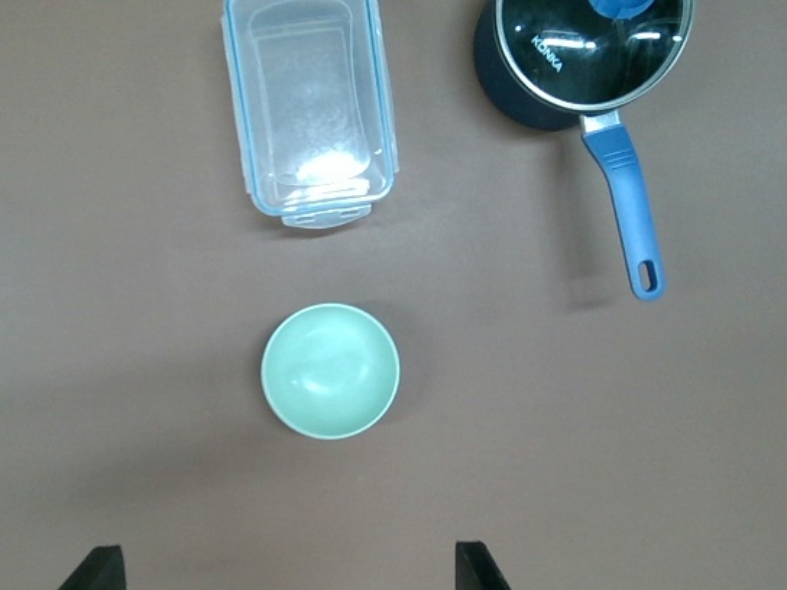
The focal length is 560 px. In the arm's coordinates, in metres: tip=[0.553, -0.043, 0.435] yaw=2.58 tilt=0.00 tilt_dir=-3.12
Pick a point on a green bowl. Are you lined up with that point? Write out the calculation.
Green bowl: pixel (332, 368)
Where the gripper would land: (312, 360)
Error right in the picture ≈ 0.021 m
Error up in the picture ≈ -0.008 m
Picture right, in the arm's axes = (cos(yaw), sin(yaw)) = (cos(2.58), sin(2.58)) = (-0.846, 0.533)
Picture up, in the arm's axes = (-sin(yaw), cos(yaw)) = (-0.533, -0.846)
Move = error right × picture right + error up × picture up = 0.021 × (-0.846, 0.533) + (-0.008) × (-0.533, -0.846) = (-0.014, 0.018) m
New position = tip + move = (0.553, -0.043) + (-0.014, 0.018) = (0.539, -0.025) m
Length of the move = √((-0.014)² + 0.018²) = 0.023 m
Lined up (within 0.02 m)? 0.023 ≥ 0.02, so no
